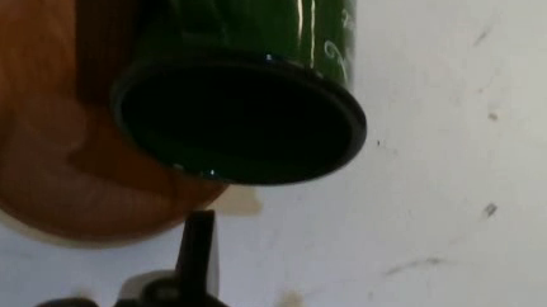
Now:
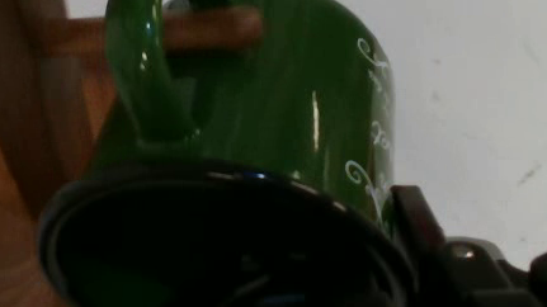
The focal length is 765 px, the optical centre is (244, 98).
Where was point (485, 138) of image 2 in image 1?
[446, 5]
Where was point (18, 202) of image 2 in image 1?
[62, 88]
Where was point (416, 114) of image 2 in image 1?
out of view
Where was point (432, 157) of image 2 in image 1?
[404, 25]
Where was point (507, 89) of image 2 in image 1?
out of view
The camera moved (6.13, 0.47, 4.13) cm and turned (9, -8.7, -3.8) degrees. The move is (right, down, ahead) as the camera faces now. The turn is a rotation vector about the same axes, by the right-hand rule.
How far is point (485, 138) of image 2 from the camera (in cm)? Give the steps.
In image 1: (446, 5)
Lens distortion: small
With the camera's turn undone = (446, 5) rotated by (-9, 8.7, 3.8) degrees = (577, 142)
Shift in x = 577 - 485 = 92 px
Pixels from centre = 577 - 244 = 333 px
Depth = (focal length * move right - pixels from centre * move ahead) / shift = (765 * 6.13 - 333 * 4.13) / 92 = (4689.45 - 1375.29) / 92 = 3314.16 / 92 = 36.0 cm
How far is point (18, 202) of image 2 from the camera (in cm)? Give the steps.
In image 1: (62, 88)
Lens distortion: small
With the camera's turn undone = (62, 88) rotated by (-9, 8.7, 3.8) degrees = (177, 200)
Shift in x = 177 - 18 = 159 px
Pixels from centre = 177 - 244 = -67 px
Depth = (focal length * move right - pixels from centre * move ahead) / shift = (765 * 6.13 - (-67) * 4.13) / 159 = (4689.45 - (-276.71)) / 159 = 4966.16 / 159 = 31.2 cm
